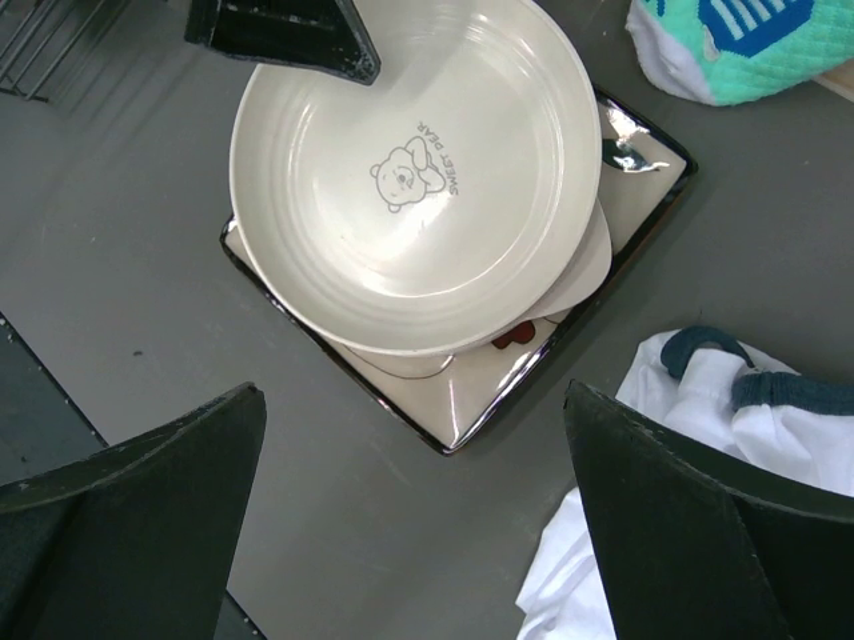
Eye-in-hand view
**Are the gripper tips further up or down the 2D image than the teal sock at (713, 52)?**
Down

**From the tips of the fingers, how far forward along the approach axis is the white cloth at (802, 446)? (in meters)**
Approximately 0.016 m

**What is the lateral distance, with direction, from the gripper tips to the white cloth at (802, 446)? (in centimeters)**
Right by 15.6 cm

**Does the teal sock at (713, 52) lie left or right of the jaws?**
Right

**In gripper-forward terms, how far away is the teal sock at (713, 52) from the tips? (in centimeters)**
Approximately 18.9 cm

